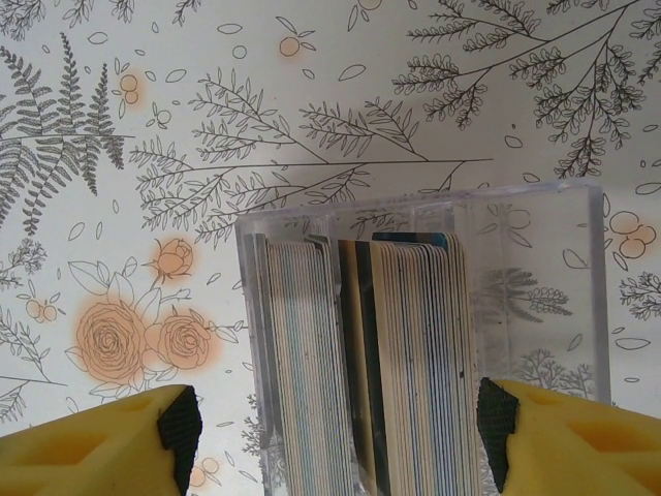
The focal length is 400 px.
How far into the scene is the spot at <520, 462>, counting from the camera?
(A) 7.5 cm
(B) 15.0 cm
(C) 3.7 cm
(A)
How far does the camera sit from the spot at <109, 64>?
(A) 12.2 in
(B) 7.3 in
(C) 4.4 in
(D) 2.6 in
(B)
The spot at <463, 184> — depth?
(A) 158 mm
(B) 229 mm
(A)
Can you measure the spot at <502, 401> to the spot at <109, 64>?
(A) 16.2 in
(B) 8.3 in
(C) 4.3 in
(B)
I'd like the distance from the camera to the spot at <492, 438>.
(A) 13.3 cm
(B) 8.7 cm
(B)
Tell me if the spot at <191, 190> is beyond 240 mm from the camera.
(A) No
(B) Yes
(A)
